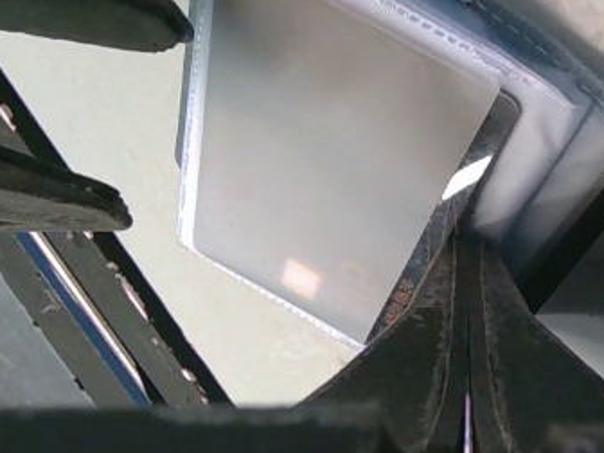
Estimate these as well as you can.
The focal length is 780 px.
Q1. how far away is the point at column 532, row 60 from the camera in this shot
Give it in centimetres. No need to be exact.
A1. 11cm.

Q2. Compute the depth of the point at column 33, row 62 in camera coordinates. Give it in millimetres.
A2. 258mm.

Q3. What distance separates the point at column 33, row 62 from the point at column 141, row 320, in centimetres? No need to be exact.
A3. 10cm.

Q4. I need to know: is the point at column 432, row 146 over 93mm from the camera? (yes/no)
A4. Yes.

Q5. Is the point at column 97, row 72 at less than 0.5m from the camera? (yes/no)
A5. Yes.

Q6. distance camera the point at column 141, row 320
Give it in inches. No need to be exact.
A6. 12in.

